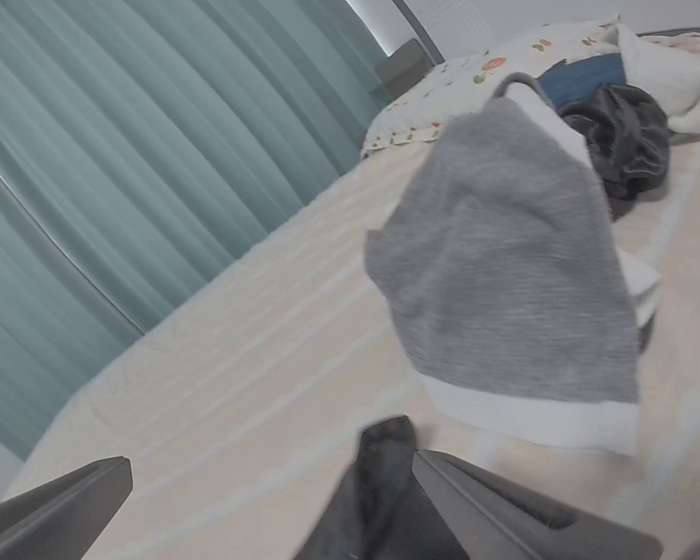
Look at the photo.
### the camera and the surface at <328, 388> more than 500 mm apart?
No.

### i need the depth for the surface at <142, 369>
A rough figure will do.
About 631 mm.

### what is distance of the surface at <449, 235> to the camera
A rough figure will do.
About 188 mm.

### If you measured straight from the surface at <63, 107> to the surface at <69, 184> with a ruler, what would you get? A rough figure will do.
About 352 mm.

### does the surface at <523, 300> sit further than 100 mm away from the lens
Yes.

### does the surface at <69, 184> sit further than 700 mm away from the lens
Yes.

